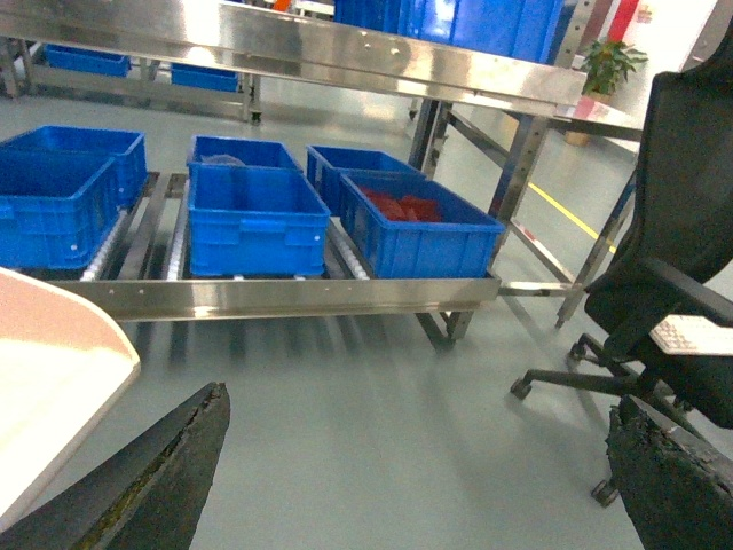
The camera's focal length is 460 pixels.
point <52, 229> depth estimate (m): 0.974
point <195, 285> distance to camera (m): 1.021
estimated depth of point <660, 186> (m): 1.087
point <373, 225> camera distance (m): 1.213
